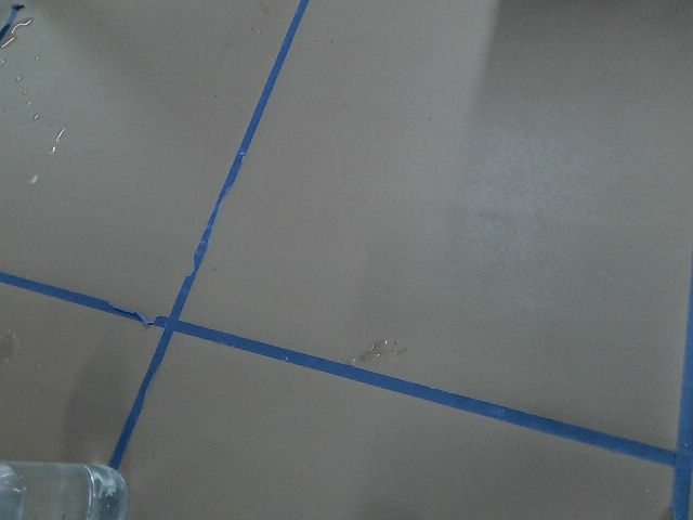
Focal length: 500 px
Say the depth of the point at 167,79. Answer: About 21.6 inches
Range to the point at 455,265? Answer: About 16.0 inches
From where the camera stands, is the point at 297,490 or the point at 405,231 closer? Answer: The point at 297,490
How much distance separates the camera from the point at 656,387? Answer: About 13.6 inches
How far off is the point at 216,490 from whoever took this picture? Answer: About 15.0 inches
Q: distance between the point at 465,127 and the point at 216,490? Answer: About 14.4 inches
what is distance of the point at 465,127 to the camera Answer: About 17.8 inches
